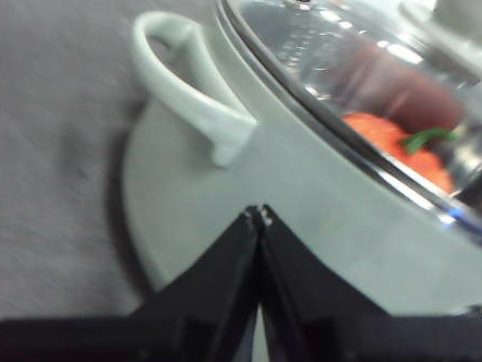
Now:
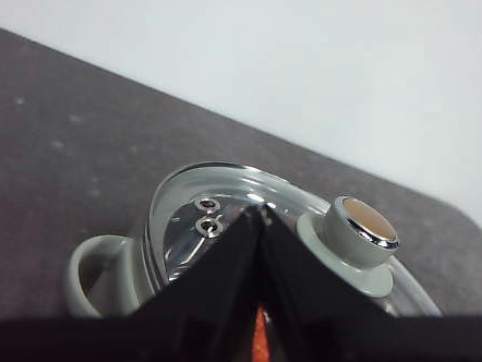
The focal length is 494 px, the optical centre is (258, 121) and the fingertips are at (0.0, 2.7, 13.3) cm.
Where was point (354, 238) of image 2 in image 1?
out of view
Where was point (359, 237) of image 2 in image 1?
out of view
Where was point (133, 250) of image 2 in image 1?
[207, 35]
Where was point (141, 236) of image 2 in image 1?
[212, 23]
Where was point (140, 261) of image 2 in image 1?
[220, 40]
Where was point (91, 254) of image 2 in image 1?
[154, 35]
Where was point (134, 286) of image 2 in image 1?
[219, 70]
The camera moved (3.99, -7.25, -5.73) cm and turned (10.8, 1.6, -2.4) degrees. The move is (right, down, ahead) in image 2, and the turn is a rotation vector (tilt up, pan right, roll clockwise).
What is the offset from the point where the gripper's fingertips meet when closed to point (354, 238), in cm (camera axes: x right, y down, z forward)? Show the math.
Match in image 1: out of view, so can't triangulate
Estimated depth: about 28.6 cm
Right of the camera = (x - centre x) * depth / focal length = (354 - 258) * 28.6 / 494 = 5.6 cm
Down from the camera = (y - centre y) * depth / focal length = (238 - 121) * 28.6 / 494 = 6.8 cm
Offset = (right, down, depth) - fingertips = (5.6, 6.8, 28.6) - (0.0, 2.7, 13.3) = (5.6, 4.1, 15.3) cm
Would closing now pinch that exact spot? no
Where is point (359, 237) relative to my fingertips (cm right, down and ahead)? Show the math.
Match in image 1: out of view, so can't triangulate
Estimated depth: about 28.4 cm
Right of the camera = (x - centre x) * depth / focal length = (359 - 258) * 28.4 / 494 = 5.8 cm
Down from the camera = (y - centre y) * depth / focal length = (237 - 121) * 28.4 / 494 = 6.7 cm
Offset = (right, down, depth) - fingertips = (5.8, 6.7, 28.4) - (0.0, 2.7, 13.3) = (5.8, 4.0, 15.1) cm
Would closing now pinch that exact spot? no
